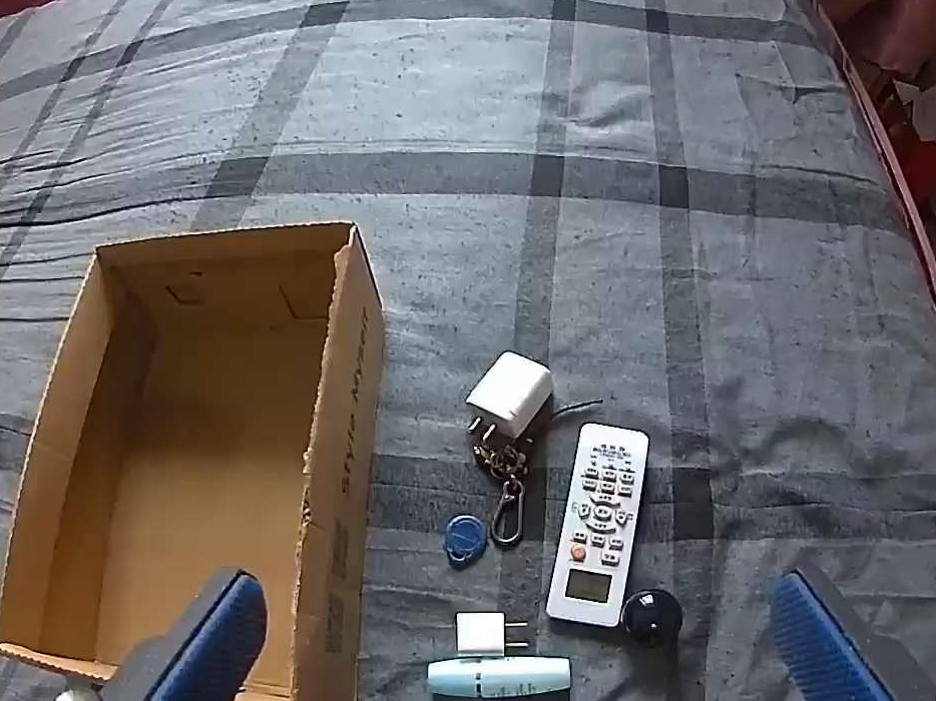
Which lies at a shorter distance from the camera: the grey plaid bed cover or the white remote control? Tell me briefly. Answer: Pretty sure it's the white remote control.
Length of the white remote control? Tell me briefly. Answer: 0.133 meters or so.
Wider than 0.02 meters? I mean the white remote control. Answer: Yes
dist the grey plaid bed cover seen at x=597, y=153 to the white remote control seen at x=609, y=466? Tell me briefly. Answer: About 0.312 meters.
